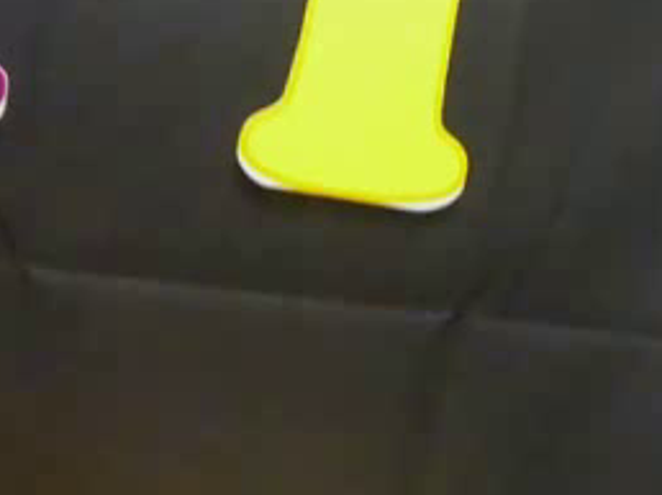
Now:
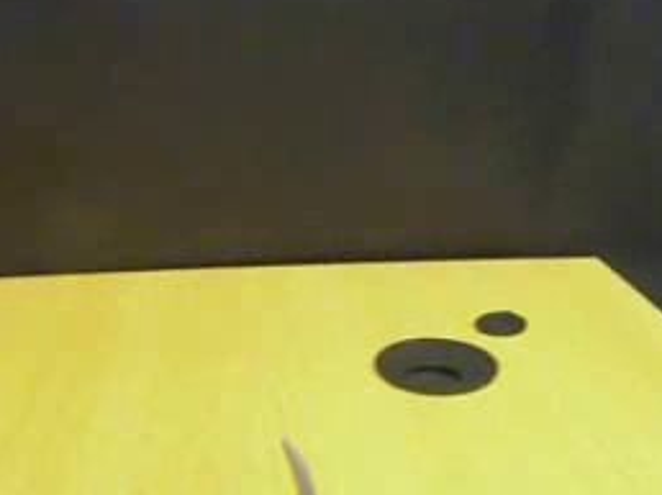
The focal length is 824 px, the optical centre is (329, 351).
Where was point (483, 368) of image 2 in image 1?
out of view
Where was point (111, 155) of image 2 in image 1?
[74, 456]
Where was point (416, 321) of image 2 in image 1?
out of view
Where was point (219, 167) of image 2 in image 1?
[154, 474]
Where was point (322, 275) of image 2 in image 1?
out of view
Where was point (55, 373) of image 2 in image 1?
out of view
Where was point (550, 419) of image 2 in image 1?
out of view
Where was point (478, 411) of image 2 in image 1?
out of view
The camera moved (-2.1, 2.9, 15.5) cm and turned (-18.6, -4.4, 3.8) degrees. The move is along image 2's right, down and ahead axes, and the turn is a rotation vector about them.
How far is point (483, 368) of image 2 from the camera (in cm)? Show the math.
In image 1: out of view, so can't triangulate
Depth ≈ 37.3 cm
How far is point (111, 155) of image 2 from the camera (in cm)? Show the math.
In image 1: (74, 456)
Lens distortion: too large to triangulate
Depth ≈ 42.6 cm
